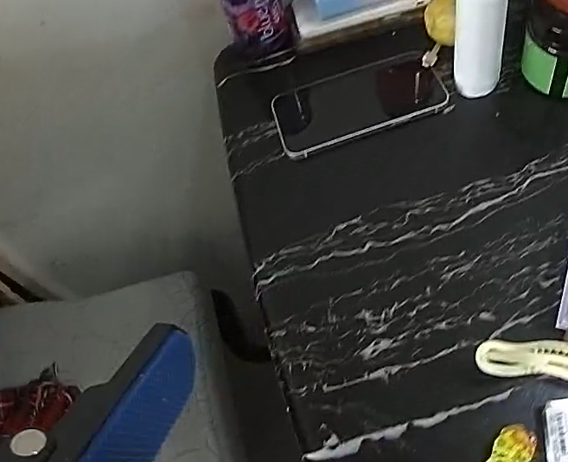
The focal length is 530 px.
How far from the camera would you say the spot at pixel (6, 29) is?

It's about 45.4 cm away.

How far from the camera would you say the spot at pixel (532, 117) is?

It's about 39.8 cm away.

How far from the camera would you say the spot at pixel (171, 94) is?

It's about 57.7 cm away.

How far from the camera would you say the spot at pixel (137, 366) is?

It's about 9.9 cm away.

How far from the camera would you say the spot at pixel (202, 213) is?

It's about 77.4 cm away.

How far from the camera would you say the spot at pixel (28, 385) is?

It's about 68.9 cm away.

